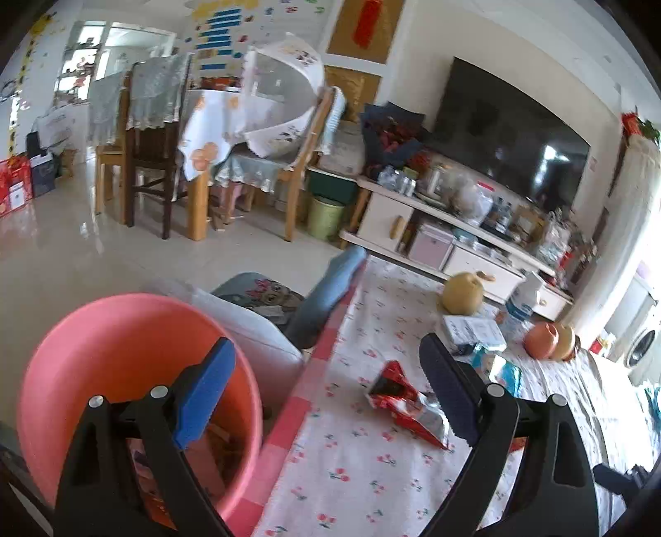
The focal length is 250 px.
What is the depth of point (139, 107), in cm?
73.3
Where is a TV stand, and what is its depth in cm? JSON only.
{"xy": [386, 222], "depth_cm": 138.5}
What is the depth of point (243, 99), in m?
0.868
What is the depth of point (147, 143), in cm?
90.2
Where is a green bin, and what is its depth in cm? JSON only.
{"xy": [326, 217], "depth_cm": 151.1}
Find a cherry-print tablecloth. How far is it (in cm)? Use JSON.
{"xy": [351, 455], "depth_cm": 17.7}
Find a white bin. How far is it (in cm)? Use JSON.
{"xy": [252, 335], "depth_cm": 26.0}
